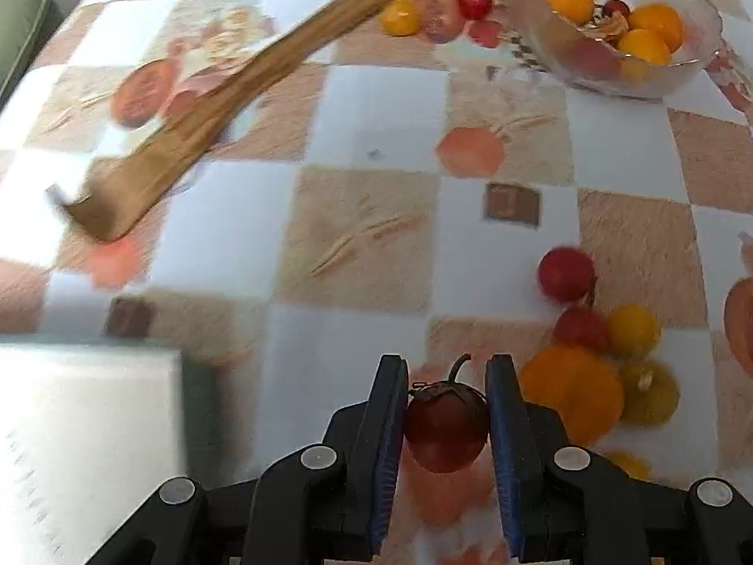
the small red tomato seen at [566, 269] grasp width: 2.2 centimeters.
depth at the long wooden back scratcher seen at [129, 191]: 18.5 centimeters.
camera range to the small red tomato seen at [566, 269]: 17.6 centimeters.
